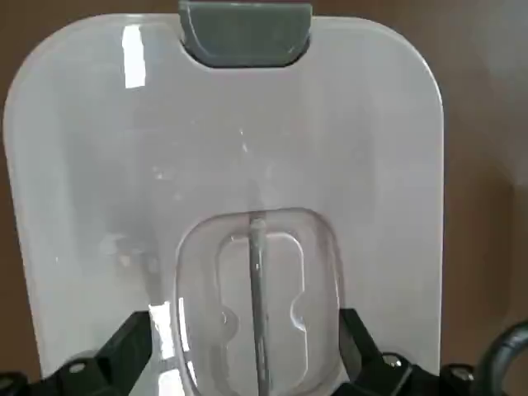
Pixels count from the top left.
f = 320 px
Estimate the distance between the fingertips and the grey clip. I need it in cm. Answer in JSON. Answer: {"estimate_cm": 13.4}
